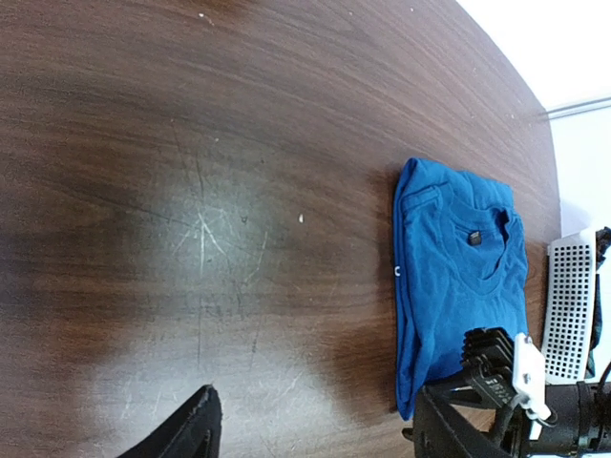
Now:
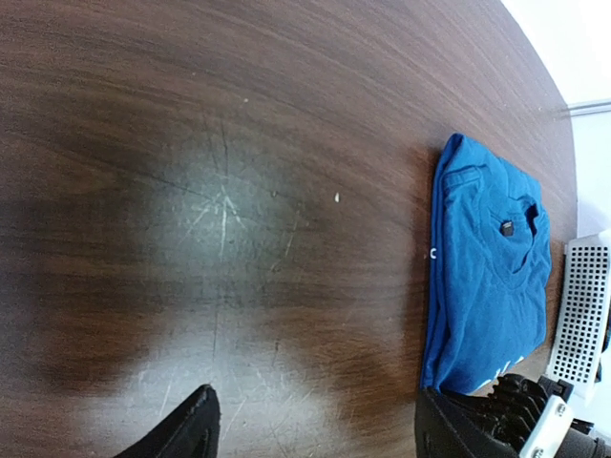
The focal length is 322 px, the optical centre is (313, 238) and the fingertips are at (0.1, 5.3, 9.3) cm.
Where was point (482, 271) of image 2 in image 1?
[447, 282]
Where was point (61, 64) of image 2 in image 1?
[60, 117]
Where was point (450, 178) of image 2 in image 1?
[407, 201]
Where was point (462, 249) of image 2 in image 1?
[425, 264]
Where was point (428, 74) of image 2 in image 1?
[388, 97]
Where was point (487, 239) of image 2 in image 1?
[451, 252]
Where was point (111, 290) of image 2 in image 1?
[111, 304]
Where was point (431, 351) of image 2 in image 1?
[404, 359]
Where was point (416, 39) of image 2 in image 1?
[376, 65]
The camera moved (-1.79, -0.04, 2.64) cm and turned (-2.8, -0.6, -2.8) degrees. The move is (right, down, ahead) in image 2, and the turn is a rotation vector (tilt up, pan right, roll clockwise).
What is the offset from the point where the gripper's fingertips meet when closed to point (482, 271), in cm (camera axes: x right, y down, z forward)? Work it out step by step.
In image 1: (447, 282)
Lens distortion: too large to triangulate
Depth by eye ~ 23.2 cm
Right of the camera ~ 13.5 cm
Down from the camera ~ 2.6 cm
Offset = (right, down, depth) - fingertips = (13.5, 2.6, 23.2) - (0.1, 5.3, 9.3) = (13.4, -2.7, 13.9) cm
Between the fingers? no
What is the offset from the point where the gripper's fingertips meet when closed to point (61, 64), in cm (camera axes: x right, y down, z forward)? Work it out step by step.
In image 1: (60, 117)
Lens distortion: too large to triangulate
Depth by eye ~ 9.5 cm
Right of the camera ~ -10.9 cm
Down from the camera ~ -7.5 cm
Offset = (right, down, depth) - fingertips = (-10.9, -7.5, 9.5) - (0.1, 5.3, 9.3) = (-11.0, -12.8, 0.2) cm
Between the fingers? no
